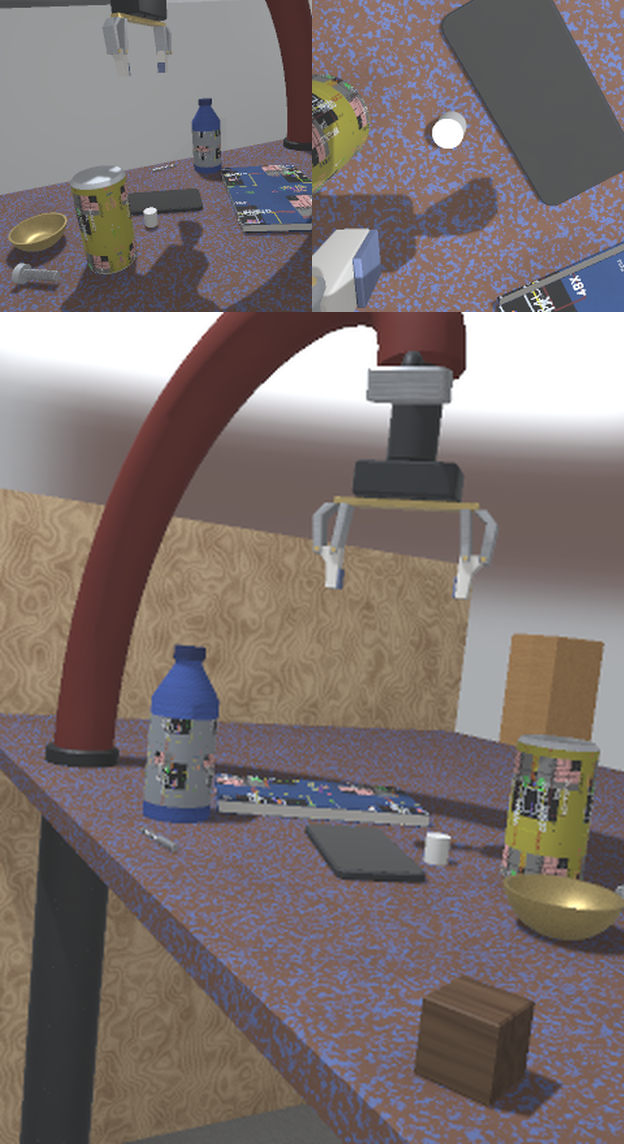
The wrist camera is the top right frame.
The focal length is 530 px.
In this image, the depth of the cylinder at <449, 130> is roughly three hundred fifty-four millimetres.
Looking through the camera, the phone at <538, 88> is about three hundred fifty-five millimetres away.
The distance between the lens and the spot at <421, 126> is three hundred seventy-nine millimetres.
